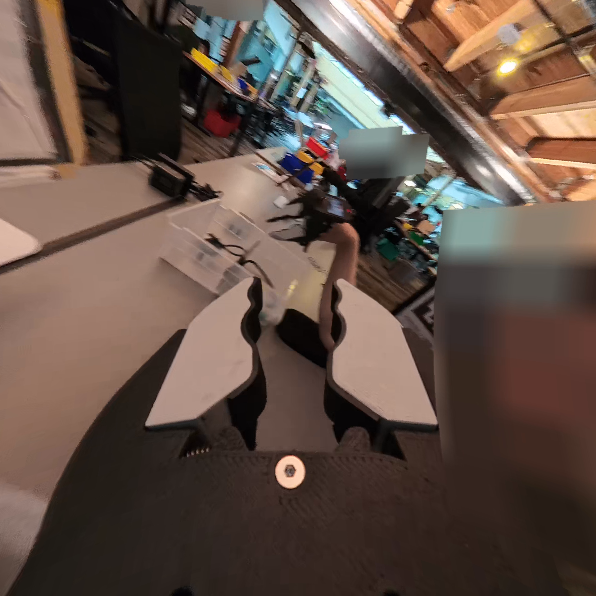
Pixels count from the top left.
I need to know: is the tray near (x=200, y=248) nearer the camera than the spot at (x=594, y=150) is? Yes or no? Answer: Yes.
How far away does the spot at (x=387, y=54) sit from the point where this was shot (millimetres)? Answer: 4657 mm.
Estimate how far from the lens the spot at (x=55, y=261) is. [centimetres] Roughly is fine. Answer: 38 cm.
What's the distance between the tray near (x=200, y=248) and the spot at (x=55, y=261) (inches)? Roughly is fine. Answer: 8 in.
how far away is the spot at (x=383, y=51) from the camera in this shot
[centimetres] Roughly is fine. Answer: 464 cm.
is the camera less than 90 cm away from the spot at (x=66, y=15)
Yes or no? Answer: No.
